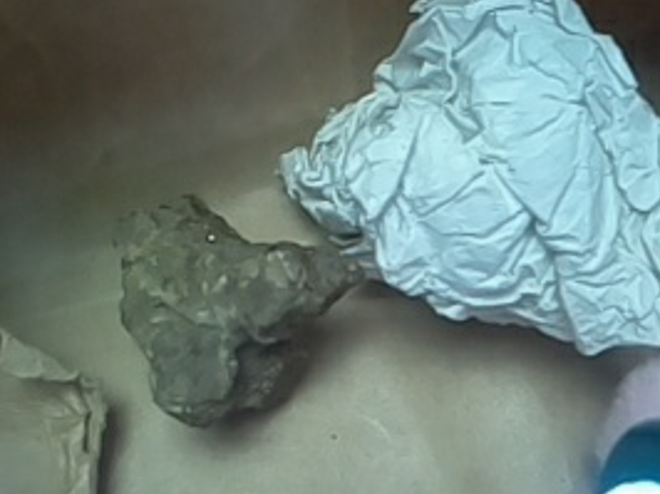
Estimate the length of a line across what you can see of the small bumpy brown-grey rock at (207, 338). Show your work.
Actual size ≈ 2.7 cm
Endpoints: (178, 418), (245, 238)
Size in pixels = √((245 − 178)² + (418 − 238)²) = 192 px
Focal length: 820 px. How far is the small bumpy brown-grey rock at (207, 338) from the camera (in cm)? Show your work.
Distance = focal length × actual size ÷ size in pixels = 820 × 2.7 ÷ 192 = 11.5 cm
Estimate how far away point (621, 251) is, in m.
0.110
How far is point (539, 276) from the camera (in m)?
0.111
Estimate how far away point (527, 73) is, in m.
0.108
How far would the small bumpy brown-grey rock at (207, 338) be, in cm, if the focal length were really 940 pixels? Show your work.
Distance = focal length × actual size ÷ size in pixels = 940 × 2.7 ÷ 192 = 13.2 cm
